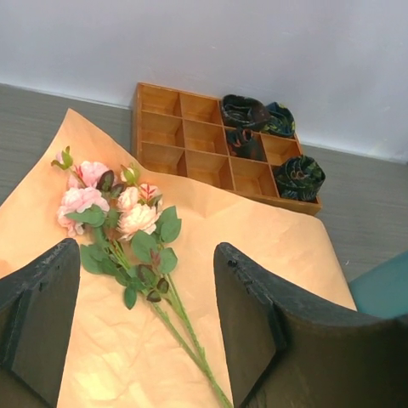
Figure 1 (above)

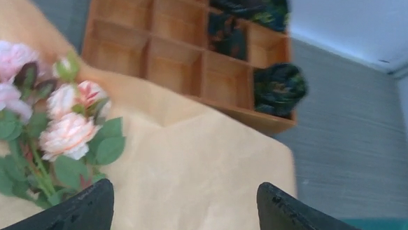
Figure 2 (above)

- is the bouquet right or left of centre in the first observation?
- left
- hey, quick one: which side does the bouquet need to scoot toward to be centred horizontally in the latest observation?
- right
